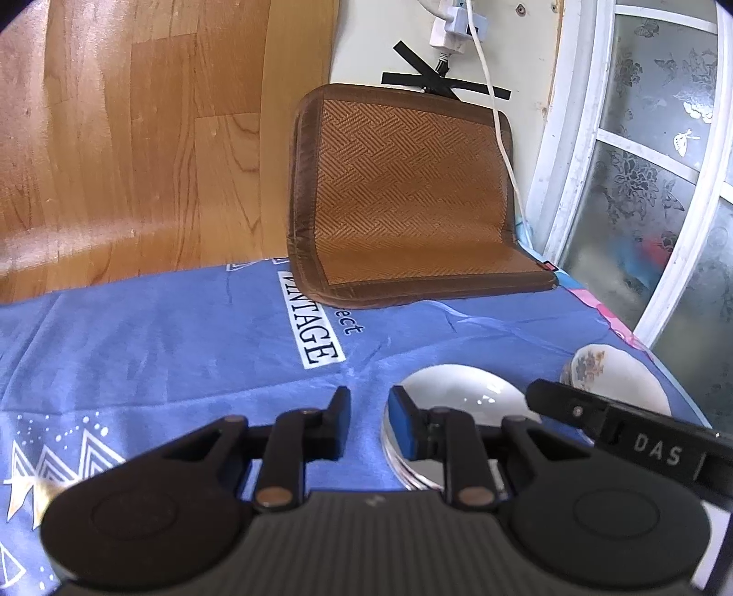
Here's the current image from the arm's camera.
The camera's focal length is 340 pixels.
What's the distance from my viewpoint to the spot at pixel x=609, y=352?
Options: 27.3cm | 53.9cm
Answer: 27.3cm
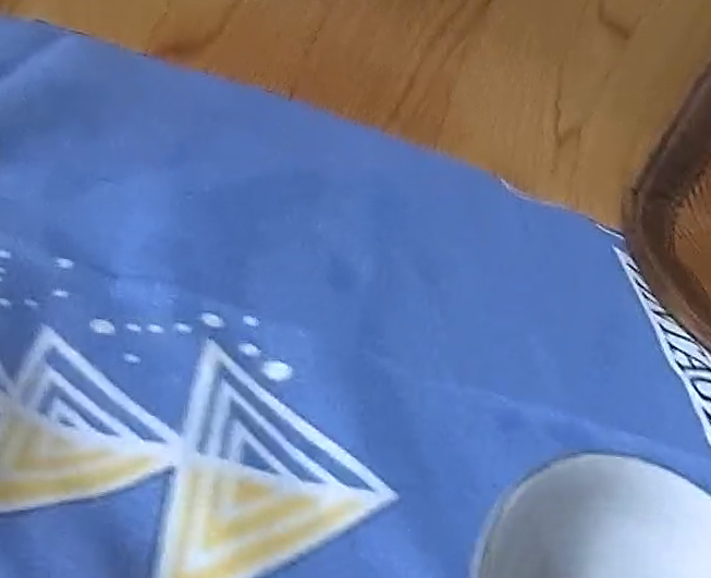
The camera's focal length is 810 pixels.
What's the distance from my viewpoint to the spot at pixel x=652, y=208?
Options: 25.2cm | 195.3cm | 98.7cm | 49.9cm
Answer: 49.9cm
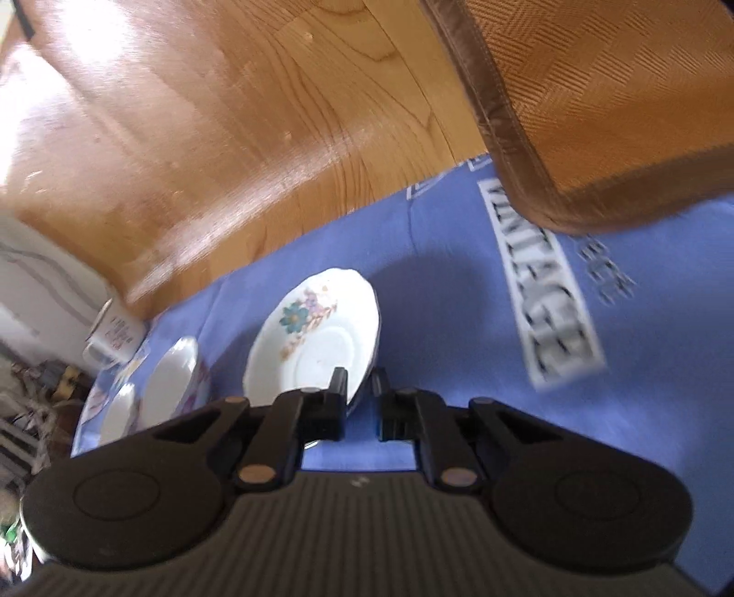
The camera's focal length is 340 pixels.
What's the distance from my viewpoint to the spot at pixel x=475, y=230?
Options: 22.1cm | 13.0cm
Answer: 22.1cm
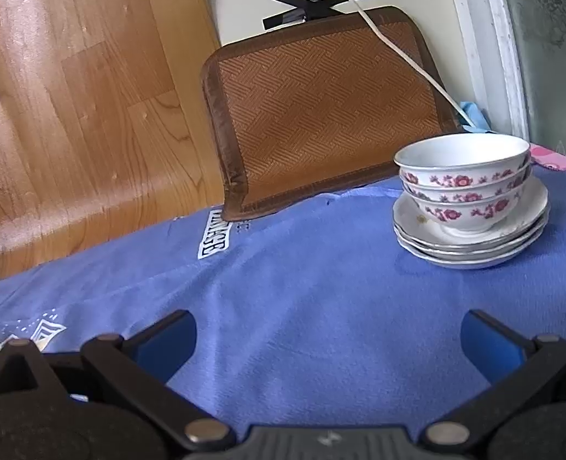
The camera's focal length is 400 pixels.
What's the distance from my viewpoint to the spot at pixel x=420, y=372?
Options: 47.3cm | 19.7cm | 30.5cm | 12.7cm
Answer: 19.7cm
